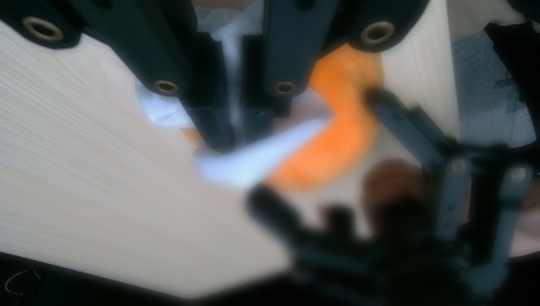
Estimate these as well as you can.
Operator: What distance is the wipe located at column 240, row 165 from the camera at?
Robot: approximately 10.2 cm
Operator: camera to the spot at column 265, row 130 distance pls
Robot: approximately 8.9 cm
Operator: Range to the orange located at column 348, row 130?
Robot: approximately 11.6 cm
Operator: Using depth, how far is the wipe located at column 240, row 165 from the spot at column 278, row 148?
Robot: approximately 1.6 cm
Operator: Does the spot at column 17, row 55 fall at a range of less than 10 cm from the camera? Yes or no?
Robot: no
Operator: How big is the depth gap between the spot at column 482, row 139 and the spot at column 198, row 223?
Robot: approximately 100.2 cm
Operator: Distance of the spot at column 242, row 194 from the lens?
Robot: approximately 34.8 cm
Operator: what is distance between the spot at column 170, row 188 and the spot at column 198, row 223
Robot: approximately 9.0 cm
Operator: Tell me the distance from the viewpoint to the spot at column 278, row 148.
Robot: approximately 9.6 cm
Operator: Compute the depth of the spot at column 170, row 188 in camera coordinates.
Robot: approximately 32.2 cm
